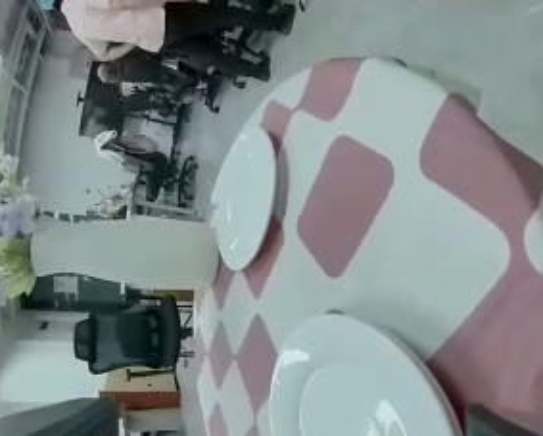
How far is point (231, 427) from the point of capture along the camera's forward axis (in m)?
0.286

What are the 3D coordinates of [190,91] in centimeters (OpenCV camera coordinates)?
(-84.7, -135.4, 299.2)

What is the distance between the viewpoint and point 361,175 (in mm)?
172

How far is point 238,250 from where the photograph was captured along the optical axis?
1.019ft

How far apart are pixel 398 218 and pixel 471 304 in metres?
0.057

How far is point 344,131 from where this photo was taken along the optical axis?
19.2 cm

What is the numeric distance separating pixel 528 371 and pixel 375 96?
6.45 inches

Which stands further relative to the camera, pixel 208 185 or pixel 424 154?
pixel 208 185

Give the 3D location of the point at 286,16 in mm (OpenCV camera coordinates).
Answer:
(95, -1433, 1905)

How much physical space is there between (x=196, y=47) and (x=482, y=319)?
7.215ft

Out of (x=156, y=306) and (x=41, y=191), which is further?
(x=41, y=191)

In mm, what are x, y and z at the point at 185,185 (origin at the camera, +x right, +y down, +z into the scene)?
(-1092, -428, 3656)

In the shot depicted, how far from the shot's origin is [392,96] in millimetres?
158

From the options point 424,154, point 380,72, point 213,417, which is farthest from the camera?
point 213,417

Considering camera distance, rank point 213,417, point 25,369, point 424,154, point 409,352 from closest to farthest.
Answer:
point 409,352
point 424,154
point 213,417
point 25,369

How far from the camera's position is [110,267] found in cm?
33.4

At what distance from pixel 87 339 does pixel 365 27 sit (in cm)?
260.2

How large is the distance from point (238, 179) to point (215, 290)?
15.2cm

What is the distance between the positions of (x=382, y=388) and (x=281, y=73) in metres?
2.019

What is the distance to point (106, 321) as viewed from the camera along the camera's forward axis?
78.05 inches

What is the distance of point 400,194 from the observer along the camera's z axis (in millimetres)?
144

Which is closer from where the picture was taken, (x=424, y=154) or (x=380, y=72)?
(x=424, y=154)

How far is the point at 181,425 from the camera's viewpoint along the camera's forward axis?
2.903 m
